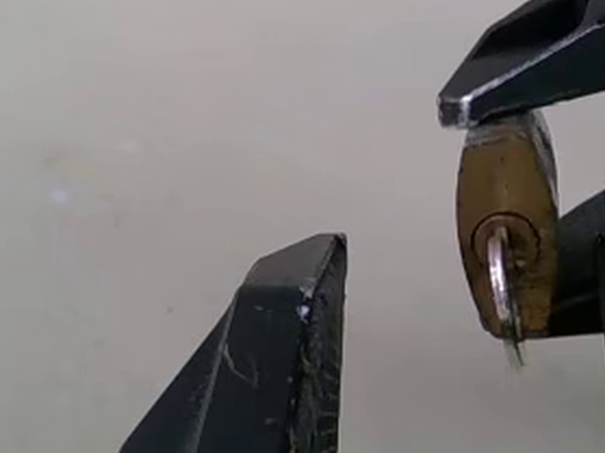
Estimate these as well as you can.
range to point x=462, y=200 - 10.0 centimetres
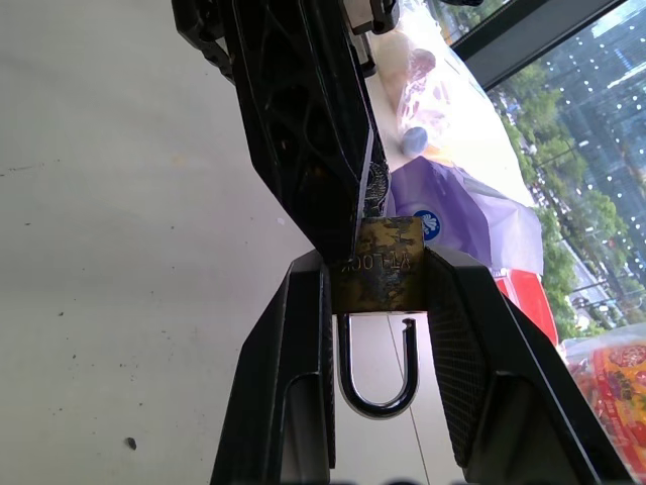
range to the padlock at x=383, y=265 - 9.4 centimetres
